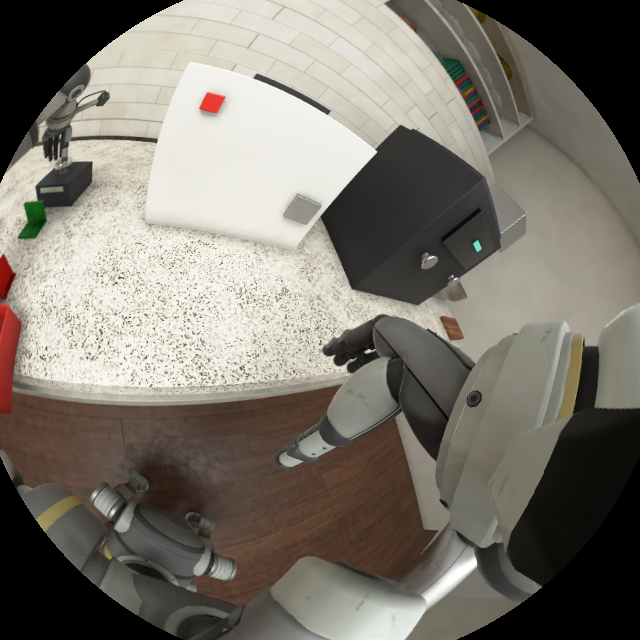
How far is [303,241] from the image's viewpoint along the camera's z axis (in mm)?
558

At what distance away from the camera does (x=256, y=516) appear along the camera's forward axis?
0.749 meters

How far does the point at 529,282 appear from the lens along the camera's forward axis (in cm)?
91.9

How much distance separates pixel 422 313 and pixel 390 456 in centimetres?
138.6

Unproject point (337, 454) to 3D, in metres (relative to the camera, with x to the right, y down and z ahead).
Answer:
(0.122, 0.934, 1.247)

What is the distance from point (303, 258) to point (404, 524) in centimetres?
227.2

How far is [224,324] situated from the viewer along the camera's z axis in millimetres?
309

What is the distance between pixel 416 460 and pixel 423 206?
201.8 cm

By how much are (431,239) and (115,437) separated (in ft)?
4.899

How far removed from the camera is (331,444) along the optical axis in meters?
0.084

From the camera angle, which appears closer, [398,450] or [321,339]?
[321,339]

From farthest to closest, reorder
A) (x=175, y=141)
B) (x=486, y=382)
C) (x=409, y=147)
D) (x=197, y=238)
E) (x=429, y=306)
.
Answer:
(x=429, y=306)
(x=409, y=147)
(x=197, y=238)
(x=175, y=141)
(x=486, y=382)

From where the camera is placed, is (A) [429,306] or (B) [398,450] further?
(B) [398,450]

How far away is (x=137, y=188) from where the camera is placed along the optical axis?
292mm

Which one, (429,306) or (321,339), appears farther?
(429,306)

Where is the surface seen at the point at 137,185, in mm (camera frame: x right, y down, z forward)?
(-445, -328, 294)

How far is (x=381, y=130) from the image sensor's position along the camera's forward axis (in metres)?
0.611

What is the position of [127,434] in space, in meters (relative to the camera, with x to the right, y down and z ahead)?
(-0.943, 0.561, 0.602)

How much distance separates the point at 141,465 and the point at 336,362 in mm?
1169

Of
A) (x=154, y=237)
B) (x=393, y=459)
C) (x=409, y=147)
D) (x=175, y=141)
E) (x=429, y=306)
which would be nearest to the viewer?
(x=175, y=141)

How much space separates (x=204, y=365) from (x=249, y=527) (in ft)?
3.812

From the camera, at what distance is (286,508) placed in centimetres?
86.2

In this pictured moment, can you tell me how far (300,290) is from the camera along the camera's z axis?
0.452m
